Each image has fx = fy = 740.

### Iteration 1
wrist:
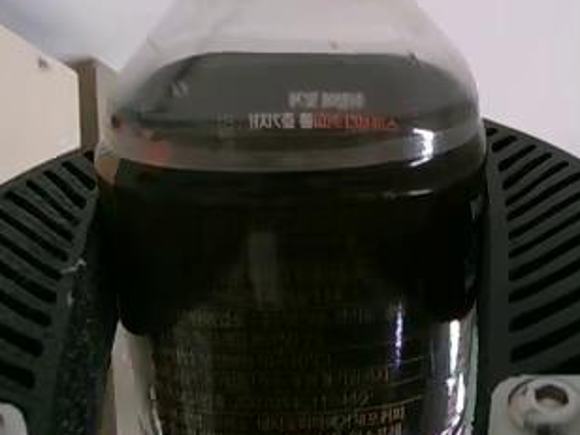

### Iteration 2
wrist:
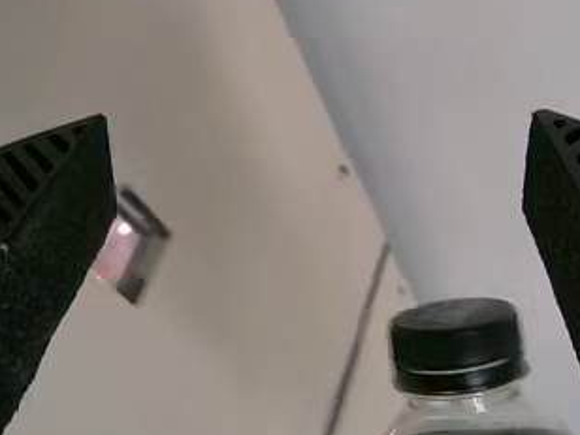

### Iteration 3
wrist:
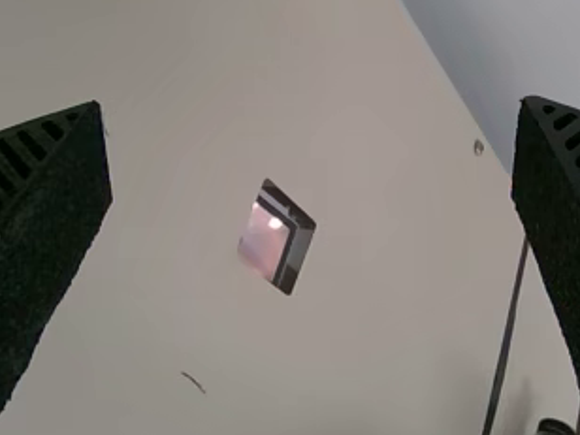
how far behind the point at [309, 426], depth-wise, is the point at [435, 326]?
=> Roughly 12.7cm.
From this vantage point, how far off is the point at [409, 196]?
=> Roughly 58.6cm.
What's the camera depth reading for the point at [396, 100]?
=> Roughly 56.1cm.
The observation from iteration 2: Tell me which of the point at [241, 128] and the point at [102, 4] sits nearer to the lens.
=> The point at [102, 4].
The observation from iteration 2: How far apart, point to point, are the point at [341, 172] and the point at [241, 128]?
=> Roughly 20.9cm.
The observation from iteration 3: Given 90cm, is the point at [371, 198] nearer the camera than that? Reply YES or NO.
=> YES.
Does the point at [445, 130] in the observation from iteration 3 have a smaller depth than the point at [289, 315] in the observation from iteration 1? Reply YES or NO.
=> NO.
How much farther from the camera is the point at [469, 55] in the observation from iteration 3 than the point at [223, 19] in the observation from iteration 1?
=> 53.9cm.
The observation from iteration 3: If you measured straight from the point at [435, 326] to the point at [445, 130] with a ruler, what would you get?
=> Roughly 16.6cm.
